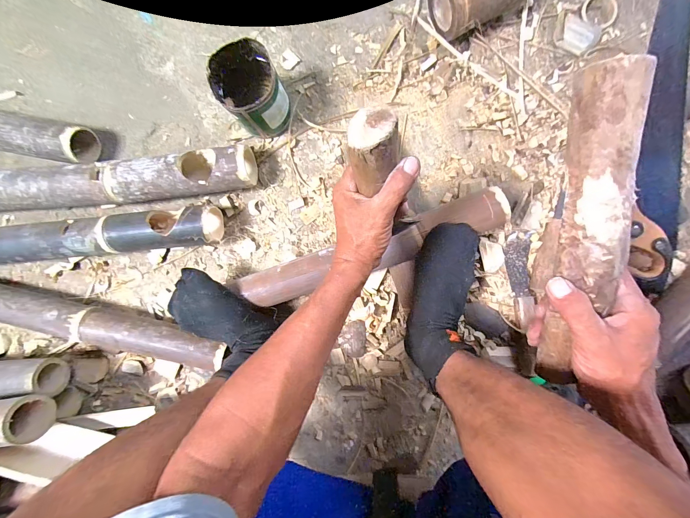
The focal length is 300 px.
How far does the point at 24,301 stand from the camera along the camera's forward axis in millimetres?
547

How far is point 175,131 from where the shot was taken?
1.846 ft

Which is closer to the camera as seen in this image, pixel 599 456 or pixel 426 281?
pixel 599 456

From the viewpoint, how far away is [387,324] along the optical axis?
0.536 metres

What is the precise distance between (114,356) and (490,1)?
88.9 cm

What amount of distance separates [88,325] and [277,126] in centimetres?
47.8

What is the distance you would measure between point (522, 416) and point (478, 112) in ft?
1.573

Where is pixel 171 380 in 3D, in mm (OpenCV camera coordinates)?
(-331, 231, 575)

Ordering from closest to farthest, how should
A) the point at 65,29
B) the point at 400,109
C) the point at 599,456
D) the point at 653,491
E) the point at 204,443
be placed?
the point at 653,491 → the point at 599,456 → the point at 204,443 → the point at 400,109 → the point at 65,29

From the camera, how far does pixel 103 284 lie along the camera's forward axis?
23.17 inches

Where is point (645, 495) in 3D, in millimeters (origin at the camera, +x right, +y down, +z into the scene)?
(150, 118, 151)

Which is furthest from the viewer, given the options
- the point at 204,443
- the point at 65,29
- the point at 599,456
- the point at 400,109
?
the point at 65,29

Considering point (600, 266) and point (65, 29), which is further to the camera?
point (65, 29)

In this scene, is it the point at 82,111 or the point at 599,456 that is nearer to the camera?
the point at 599,456

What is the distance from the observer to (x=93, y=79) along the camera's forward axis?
57.4 centimetres

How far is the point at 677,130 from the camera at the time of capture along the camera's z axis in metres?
0.449

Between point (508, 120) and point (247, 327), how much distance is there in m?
0.549

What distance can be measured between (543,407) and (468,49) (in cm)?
55.6

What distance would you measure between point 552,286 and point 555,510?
0.167 metres

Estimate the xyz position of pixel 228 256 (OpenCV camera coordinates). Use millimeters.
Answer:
(-218, -4, 565)

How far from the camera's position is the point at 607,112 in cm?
23.5

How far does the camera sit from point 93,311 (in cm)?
54.9

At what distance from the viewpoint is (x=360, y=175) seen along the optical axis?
284mm
